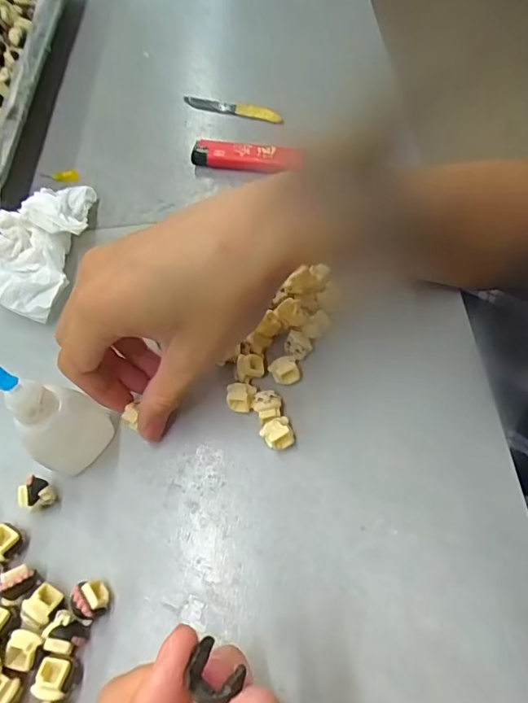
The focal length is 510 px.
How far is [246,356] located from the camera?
26.5 cm

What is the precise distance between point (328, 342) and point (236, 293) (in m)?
0.09

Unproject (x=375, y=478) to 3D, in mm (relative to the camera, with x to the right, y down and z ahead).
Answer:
(54, 61, 244)

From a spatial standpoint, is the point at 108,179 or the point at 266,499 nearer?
the point at 266,499

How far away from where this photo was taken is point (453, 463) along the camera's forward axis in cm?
24.2

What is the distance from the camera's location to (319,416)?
0.26m

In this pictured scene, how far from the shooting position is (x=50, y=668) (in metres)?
0.21

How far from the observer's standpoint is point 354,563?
22.5cm

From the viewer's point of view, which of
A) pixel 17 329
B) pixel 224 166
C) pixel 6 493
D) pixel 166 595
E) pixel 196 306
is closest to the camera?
pixel 196 306

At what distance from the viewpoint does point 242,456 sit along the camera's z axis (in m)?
0.25

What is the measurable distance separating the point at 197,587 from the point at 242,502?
42 mm

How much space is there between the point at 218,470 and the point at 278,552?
0.05 metres

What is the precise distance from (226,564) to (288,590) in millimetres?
30

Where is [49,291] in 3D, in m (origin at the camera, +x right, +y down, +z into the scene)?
(-0.126, -0.035, 0.295)

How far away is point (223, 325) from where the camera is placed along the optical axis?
20.8 centimetres

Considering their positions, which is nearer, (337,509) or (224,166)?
(337,509)

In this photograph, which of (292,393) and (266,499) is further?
(292,393)

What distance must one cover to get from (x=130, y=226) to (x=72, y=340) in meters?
0.14

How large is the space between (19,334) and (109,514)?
0.12m

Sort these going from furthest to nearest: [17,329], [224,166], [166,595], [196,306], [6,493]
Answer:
1. [224,166]
2. [17,329]
3. [6,493]
4. [166,595]
5. [196,306]

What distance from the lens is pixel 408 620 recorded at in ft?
0.70

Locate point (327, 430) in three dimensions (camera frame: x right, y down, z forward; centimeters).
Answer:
(3.3, 4.0, 25.8)

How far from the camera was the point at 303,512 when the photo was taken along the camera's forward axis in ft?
0.78
